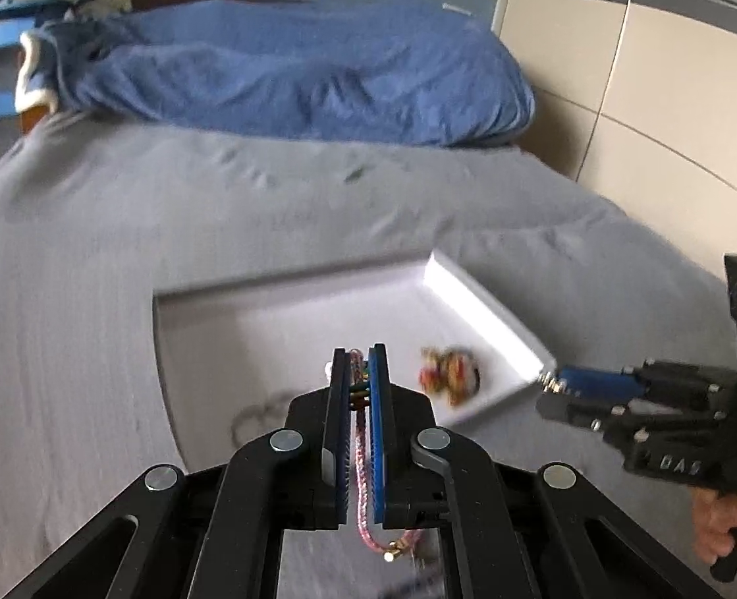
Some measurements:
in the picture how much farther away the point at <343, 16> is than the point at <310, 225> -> roughly 48.3cm
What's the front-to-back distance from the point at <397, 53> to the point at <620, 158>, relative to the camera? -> roughly 30.5cm
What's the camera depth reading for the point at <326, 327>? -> roughly 35.8cm
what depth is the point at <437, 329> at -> roughly 38.1cm
